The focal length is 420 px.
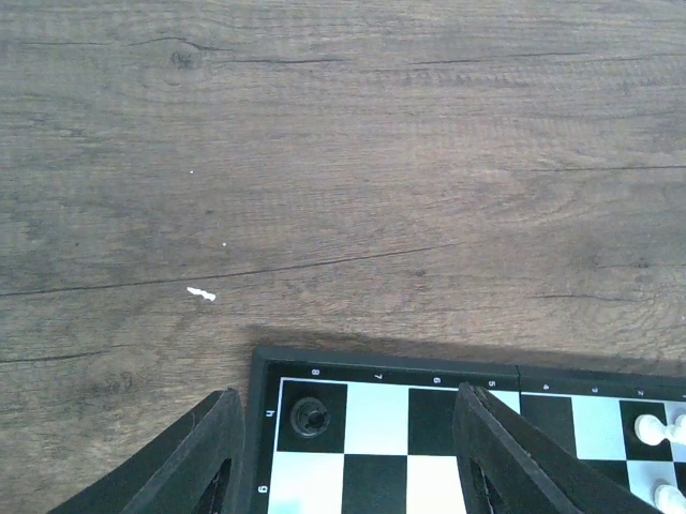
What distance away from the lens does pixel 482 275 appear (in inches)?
10.17

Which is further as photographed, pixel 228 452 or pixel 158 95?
pixel 158 95

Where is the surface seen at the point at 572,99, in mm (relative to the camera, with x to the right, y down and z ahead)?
(173, -124, 319)

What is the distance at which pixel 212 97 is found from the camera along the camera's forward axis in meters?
0.249

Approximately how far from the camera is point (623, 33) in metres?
0.354

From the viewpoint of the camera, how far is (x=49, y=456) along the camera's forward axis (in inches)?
7.20

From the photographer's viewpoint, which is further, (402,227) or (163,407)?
(402,227)

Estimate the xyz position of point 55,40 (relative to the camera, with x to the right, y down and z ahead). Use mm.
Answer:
(-166, -126, 236)

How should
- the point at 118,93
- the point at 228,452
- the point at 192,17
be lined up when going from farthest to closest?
the point at 192,17 → the point at 118,93 → the point at 228,452

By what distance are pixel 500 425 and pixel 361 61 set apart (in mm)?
267

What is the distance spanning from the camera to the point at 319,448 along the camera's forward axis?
194 millimetres

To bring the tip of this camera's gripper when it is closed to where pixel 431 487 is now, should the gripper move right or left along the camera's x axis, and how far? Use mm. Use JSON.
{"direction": "right", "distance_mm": 40}

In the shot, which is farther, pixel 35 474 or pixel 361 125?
pixel 361 125

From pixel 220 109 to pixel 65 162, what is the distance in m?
0.087

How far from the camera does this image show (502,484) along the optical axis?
68mm

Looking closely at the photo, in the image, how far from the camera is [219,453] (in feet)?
0.258

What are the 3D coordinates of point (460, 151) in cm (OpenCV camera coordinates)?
(7.6, -7.3, 28.1)

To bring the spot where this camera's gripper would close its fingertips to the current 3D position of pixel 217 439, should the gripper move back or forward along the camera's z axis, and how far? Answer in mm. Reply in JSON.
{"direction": "back", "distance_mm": 18}

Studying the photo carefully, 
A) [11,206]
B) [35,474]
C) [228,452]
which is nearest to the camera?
[228,452]

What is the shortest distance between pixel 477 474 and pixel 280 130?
0.221 meters

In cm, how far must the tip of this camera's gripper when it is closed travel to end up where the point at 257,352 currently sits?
11.5

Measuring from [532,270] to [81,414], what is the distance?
0.853 feet

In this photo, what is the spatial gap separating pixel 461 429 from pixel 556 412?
0.170 metres

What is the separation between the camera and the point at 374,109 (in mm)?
274

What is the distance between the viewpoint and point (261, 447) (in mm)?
189

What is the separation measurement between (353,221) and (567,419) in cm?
16.2

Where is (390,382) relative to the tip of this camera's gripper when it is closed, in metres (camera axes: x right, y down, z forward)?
(0.021, 0.027, 0.115)
